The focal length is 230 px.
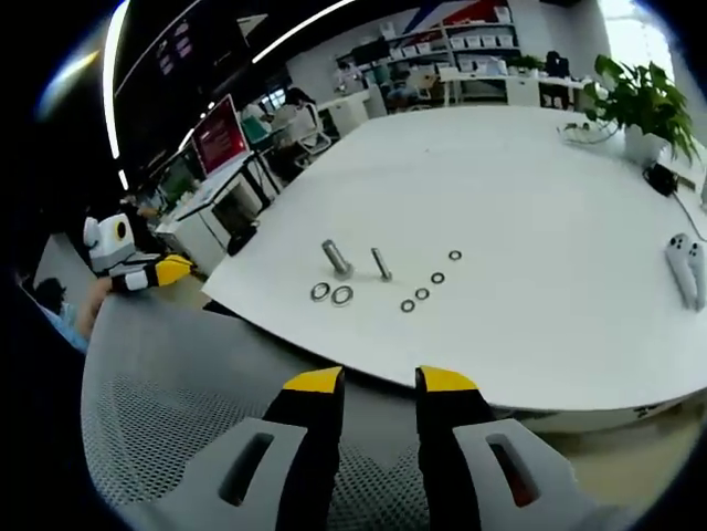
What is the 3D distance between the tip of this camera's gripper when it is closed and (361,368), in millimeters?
148

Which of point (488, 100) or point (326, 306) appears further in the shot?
point (488, 100)

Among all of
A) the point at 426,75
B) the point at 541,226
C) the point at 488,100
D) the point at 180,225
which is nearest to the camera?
the point at 541,226

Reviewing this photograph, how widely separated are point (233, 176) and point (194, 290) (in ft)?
7.989

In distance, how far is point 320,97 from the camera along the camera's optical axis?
3.927m

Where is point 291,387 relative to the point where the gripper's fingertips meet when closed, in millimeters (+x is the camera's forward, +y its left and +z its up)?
(-42, 45, 3)

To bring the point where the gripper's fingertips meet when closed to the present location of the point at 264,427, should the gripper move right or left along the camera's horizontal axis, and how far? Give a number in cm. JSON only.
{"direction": "left", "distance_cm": 4.6}

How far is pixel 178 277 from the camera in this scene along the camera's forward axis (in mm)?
215

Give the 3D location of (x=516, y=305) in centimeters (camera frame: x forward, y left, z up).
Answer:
(23.9, -17.7, -5.0)

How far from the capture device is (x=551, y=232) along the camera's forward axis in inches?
11.07

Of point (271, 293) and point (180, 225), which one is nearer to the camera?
point (271, 293)

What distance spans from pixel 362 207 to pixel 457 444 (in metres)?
0.480

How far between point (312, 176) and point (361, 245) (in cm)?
48.2

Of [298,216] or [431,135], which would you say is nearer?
[298,216]

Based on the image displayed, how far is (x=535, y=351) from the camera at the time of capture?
195 millimetres

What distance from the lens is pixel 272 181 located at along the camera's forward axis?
239.3 centimetres

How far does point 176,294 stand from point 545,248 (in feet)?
12.130

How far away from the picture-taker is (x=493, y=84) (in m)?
3.075

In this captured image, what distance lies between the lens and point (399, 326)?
0.280 m

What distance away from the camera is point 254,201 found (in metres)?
2.102

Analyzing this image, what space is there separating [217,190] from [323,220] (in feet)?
1.233

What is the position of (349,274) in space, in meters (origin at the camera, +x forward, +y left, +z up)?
(0.370, 0.031, -0.016)

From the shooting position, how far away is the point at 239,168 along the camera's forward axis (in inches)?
24.58

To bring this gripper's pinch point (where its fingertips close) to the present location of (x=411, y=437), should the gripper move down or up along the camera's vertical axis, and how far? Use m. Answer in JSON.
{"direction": "down", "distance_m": 0.118}

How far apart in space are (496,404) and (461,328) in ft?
0.330

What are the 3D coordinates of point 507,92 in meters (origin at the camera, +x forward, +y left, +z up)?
(1.739, -1.559, 1.945)

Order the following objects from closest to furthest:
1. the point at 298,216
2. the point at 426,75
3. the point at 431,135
the point at 298,216
the point at 431,135
the point at 426,75
